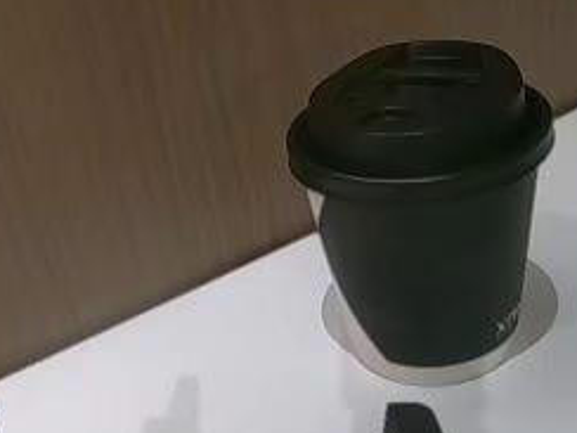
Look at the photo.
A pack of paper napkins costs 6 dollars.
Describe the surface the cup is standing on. A smooth white surface.
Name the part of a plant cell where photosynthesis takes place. The chloroplast.
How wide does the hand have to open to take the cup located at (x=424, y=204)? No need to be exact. 78 mm.
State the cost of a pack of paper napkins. A pack of paper napkins costs 6 dollars.
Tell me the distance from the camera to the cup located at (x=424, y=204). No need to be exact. 293 mm.
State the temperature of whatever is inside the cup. Can't tell from the photo.
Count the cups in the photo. There is one cup.
